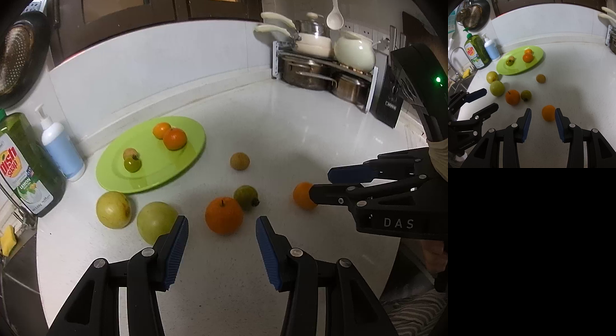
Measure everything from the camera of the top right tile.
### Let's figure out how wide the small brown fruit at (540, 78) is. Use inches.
roughly 1.1 inches

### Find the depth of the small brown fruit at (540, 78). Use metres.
roughly 0.221 metres

